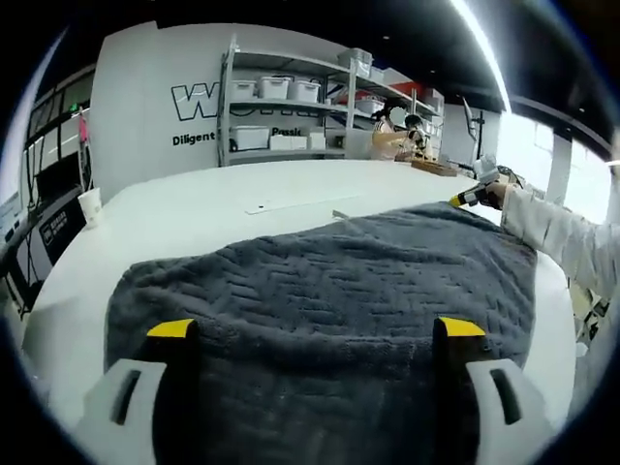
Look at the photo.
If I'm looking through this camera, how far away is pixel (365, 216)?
1.2ft
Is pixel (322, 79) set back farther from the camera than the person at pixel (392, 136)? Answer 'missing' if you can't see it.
Yes
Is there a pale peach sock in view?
No
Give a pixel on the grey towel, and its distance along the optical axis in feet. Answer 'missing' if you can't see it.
(329, 291), 0.6ft
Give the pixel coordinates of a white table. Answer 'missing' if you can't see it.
(232, 208)
